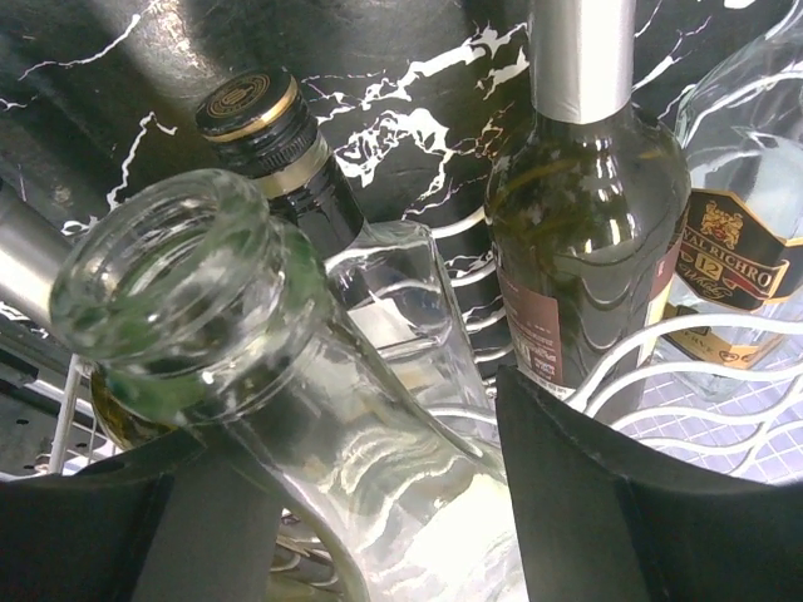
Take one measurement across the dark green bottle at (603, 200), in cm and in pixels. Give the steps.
Actual size ≈ 6.9 cm
Opposite edges: (491, 175), (683, 218)
Apparent size = √((683 − 491)² + (218 − 175)²) = 197 px
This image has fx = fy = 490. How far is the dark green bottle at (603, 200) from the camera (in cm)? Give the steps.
Depth = focal length × actual size ÷ apparent size = 490 × 6.9 ÷ 197 = 17.2 cm
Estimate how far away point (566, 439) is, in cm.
8.6
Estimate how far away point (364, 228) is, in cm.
16.6
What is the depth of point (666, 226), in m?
0.170
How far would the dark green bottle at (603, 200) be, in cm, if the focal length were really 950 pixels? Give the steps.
Depth = focal length × actual size ÷ apparent size = 950 × 6.9 ÷ 197 = 33.3 cm
